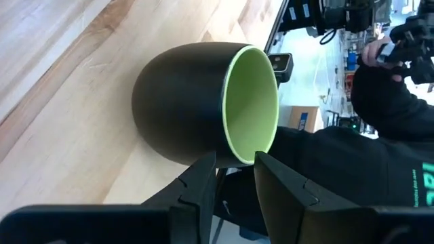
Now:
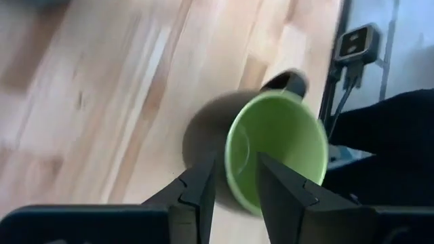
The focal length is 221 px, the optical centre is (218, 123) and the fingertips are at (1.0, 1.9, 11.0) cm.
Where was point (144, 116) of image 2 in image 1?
[94, 32]
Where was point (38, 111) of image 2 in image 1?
out of view
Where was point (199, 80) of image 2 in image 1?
[160, 29]
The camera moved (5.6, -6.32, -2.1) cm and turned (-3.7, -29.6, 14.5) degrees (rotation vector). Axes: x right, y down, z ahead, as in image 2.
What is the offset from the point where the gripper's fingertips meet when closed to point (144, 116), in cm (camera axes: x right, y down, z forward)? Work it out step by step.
Match in image 1: (94, 32)
Lens distortion: small
Without the rotation = (94, 32) rotated by (3.7, 29.6, -14.5) degrees = (200, 46)
Shift in y = 46 - 116 = -70 px
Pixels from centre = 46 - 123 = -77 px
Depth = (focal length * move down - pixels from centre * move ahead) / shift = (221 * (-6.32) - (-77) * (-2.1)) / (-70) = (-1396.72 - 161.7) / (-70) = -1558.42 / (-70) = 22.3 cm
Right of the camera = (x - centre x) * depth / focal length = (144 - 218) * 22.3 / 221 = -7.5 cm
Down from the camera = (y - centre y) * depth / focal length = (116 - 123) * 22.3 / 221 = -0.7 cm
From the fingertips = (right, down, depth) - fingertips = (-7.5, -0.7, 22.3) - (1.0, 1.9, 11.0) = (-8.5, -2.6, 11.3) cm
Is that point where the fingertips would close? no
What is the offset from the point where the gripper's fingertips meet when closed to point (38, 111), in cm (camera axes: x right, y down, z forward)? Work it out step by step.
Match in image 1: out of view, so can't triangulate
Depth by eye ≈ 18.6 cm
Right of the camera ≈ -15.4 cm
Down from the camera ≈ -1.1 cm
From the fingertips = (right, down, depth) - fingertips = (-15.4, -1.1, 18.6) - (1.0, 1.9, 11.0) = (-16.4, -3.0, 7.6) cm
Is that point where the fingertips would close? no
